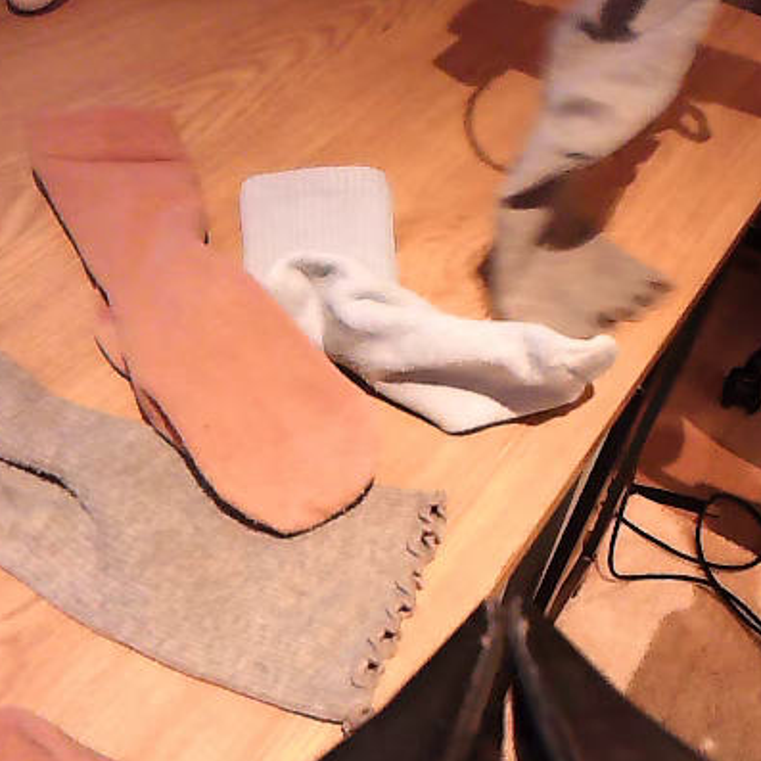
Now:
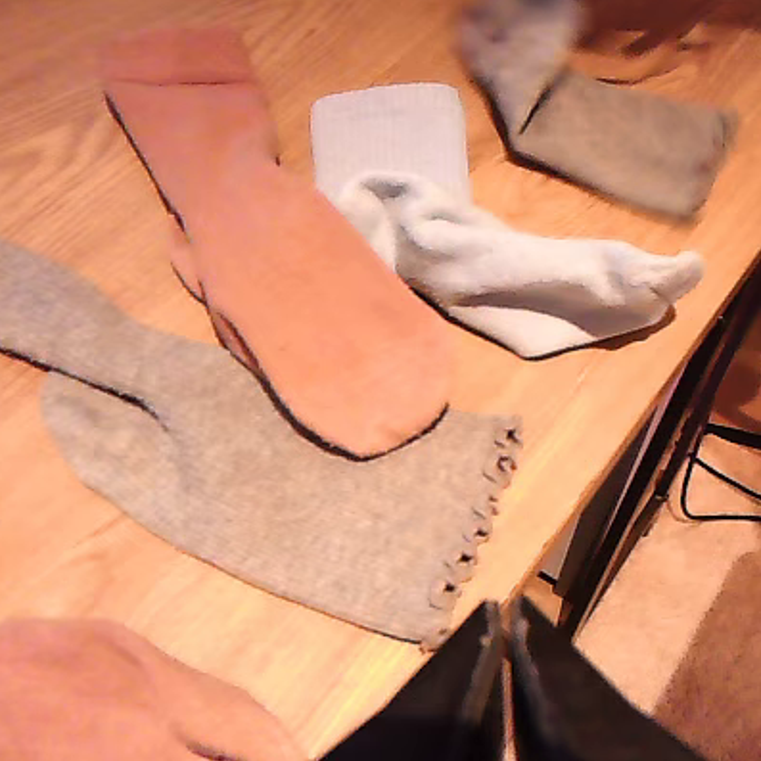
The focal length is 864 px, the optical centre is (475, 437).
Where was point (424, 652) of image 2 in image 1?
[346, 733]
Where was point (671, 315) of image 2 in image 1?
[590, 392]
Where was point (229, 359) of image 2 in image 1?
[152, 435]
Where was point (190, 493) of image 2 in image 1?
[108, 574]
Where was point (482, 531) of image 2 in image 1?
[405, 607]
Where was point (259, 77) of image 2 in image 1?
[189, 156]
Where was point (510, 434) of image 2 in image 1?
[434, 509]
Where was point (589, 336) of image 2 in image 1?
[511, 412]
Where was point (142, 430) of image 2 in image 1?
[60, 509]
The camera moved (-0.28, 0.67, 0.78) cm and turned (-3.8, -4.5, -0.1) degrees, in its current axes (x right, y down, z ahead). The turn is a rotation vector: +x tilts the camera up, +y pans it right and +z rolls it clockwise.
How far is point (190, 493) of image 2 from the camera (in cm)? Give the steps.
Same point in image 1: (108, 574)
Lens distortion: small
Corrected for the turn = (108, 574) rotated by (3.8, 4.5, 0.1) degrees = (188, 512)
Parallax in y = 512 - 493 = 19 px
Pixels from centre = 512 - 437 = 75 px
Depth = (focal length × move down - pixels from centre × move ahead) / parallax = (864 × 0.67 - 75 × 0.78) / 19 = (578.88 - 58.5) / 19 = 520.38 / 19 = 27.4 cm
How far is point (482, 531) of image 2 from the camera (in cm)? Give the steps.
Same point in image 1: (405, 607)
Lens distortion: small
Corrected for the turn = (405, 607) rotated by (3.8, 4.5, 0.1) degrees = (473, 548)
Parallax in y = 548 - 531 = 17 px
Pixels from centre = 548 - 437 = 111 px
Depth = (focal length × move down - pixels from centre × move ahead) / parallax = (864 × 0.67 - 111 × 0.78) / 17 = (578.88 - 86.58) / 17 = 492.3 / 17 = 29.0 cm
